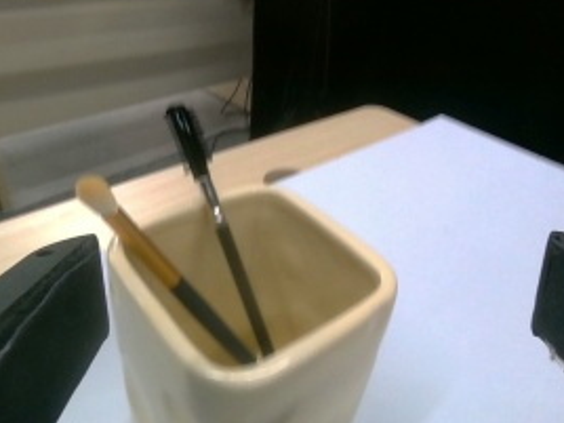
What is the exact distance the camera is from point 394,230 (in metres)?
0.372

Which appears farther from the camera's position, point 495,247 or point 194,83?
point 194,83

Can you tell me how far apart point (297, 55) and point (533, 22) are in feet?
2.116

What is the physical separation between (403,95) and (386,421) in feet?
3.788

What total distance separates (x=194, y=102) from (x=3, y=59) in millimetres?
839

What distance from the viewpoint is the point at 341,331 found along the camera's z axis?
0.137m

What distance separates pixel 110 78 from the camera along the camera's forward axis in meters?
1.405

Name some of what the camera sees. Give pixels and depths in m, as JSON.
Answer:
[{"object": "cup", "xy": [249, 379], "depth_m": 0.119}]

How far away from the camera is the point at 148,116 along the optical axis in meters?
1.710

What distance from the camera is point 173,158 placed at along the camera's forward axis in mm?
1737

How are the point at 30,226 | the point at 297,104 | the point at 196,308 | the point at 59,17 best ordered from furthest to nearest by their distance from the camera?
1. the point at 297,104
2. the point at 59,17
3. the point at 30,226
4. the point at 196,308

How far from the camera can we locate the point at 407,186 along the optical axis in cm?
43.1

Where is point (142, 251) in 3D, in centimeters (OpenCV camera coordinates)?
(-4.8, 1.4, 15.5)

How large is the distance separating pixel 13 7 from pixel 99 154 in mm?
561

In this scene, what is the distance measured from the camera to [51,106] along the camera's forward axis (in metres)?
1.303

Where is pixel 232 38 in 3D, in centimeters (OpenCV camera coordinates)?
(-18.4, -63.7, 169.7)

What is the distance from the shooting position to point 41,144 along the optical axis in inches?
56.10

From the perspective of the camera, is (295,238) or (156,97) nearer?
(295,238)
